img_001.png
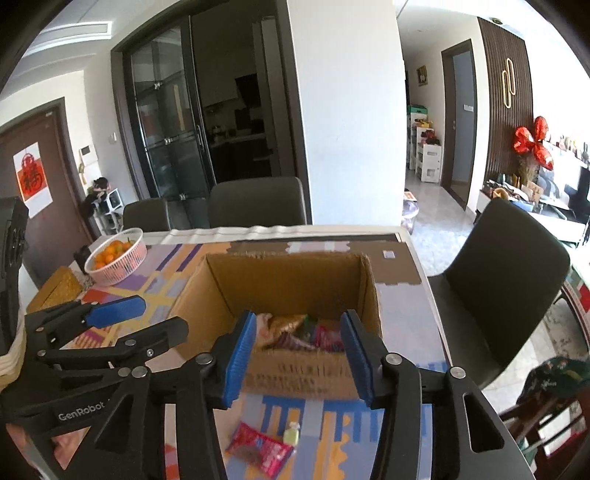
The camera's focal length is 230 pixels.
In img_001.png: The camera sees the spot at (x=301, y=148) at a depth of 1241 millimetres.
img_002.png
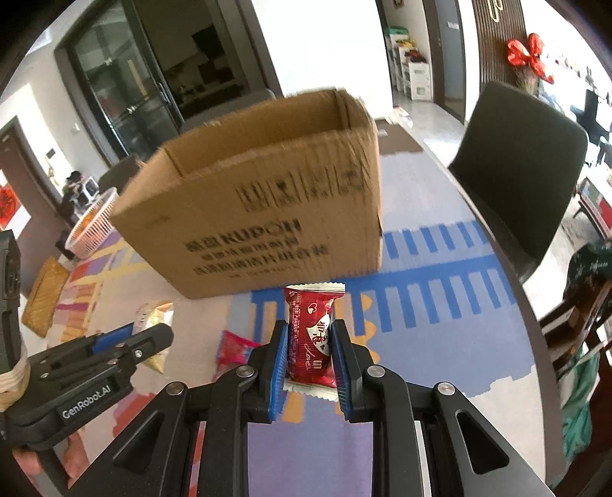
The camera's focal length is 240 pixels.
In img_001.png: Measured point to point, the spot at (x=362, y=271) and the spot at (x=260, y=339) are 177 millimetres apart.
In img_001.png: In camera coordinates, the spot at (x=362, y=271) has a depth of 295 millimetres.
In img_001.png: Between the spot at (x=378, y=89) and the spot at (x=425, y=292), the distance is 1135 millimetres.
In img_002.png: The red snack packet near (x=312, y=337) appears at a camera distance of 109 millimetres.
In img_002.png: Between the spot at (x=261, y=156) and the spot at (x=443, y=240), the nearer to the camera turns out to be the spot at (x=261, y=156).
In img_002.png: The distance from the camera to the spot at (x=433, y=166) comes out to 326 millimetres.
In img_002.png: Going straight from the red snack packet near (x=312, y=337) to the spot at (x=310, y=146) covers 112 millimetres.
